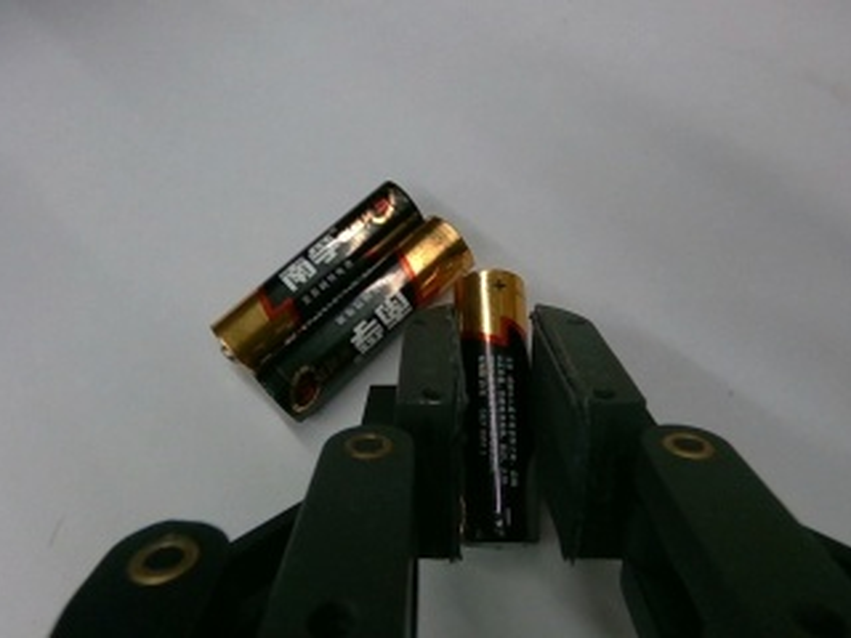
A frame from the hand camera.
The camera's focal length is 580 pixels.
If this shot were printed on clear film and looked at from the back, would the batteries appear on the right or left of the battery near (495, 386)? Right.
In pixel coordinates, is x of the battery near (495, 386) minus x of the batteries positive or negative? Positive.
